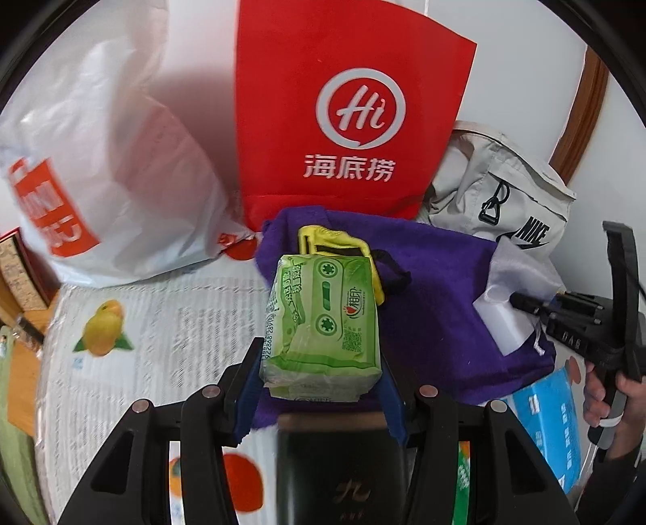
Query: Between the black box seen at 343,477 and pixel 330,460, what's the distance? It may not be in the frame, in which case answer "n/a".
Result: Estimated: 1.3 cm.
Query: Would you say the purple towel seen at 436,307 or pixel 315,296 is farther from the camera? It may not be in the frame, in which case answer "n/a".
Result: The purple towel seen at 436,307 is more distant.
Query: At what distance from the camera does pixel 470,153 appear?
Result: About 24.4 cm.
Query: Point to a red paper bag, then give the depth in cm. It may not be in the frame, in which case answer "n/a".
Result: 351,121, 19.4 cm
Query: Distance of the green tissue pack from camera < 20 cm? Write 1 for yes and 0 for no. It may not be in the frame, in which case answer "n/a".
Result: 1
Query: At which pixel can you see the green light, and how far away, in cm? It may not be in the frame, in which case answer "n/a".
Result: n/a
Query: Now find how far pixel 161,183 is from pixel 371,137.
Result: Looks like 19.4 cm.
